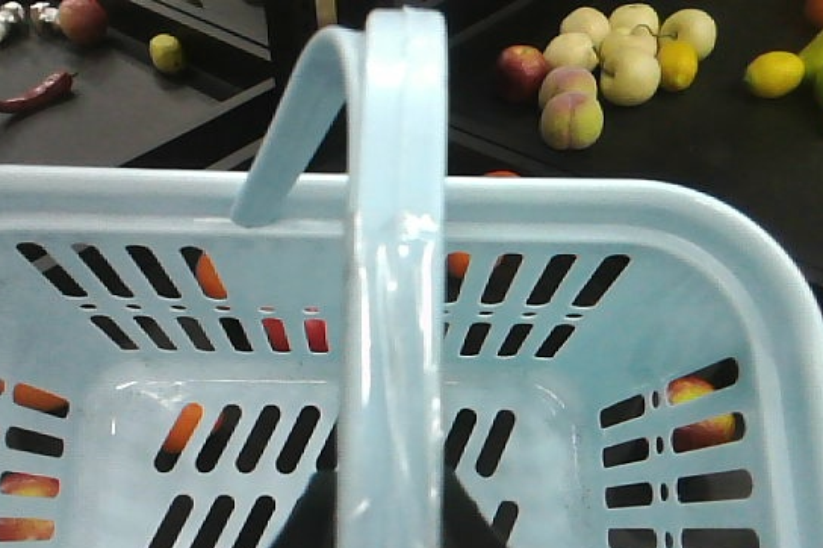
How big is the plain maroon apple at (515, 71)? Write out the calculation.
Actual span ≈ 6.8 cm
Endpoints: (497, 62), (540, 83)
Apparent span = sqrt((540 - 497)^2 + (83 - 62)^2) = 48 px
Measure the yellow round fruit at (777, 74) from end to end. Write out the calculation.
Actual span ≈ 7.9 cm
Endpoints: (745, 74), (804, 74)
Apparent span = 804 - 745 = 59 px
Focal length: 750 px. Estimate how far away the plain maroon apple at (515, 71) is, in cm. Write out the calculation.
Distance from the camera = focal length * actual span / apparent span = 750 * 6.8 / 48 = 106.2 cm
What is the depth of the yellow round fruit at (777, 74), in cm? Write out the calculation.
Distance from the camera = focal length * actual span / apparent span = 750 * 7.9 / 59 = 100.4 cm
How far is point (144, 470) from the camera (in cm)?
33.5
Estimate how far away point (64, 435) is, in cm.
31.4
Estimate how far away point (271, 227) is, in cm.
23.5
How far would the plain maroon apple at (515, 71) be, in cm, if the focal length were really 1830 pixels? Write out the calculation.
Distance from the camera = focal length * actual span / apparent span = 1830 * 6.8 / 48 = 259.2 cm
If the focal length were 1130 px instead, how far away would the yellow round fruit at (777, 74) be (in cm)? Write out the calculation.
Distance from the camera = focal length * actual span / apparent span = 1130 * 7.9 / 59 = 151.3 cm
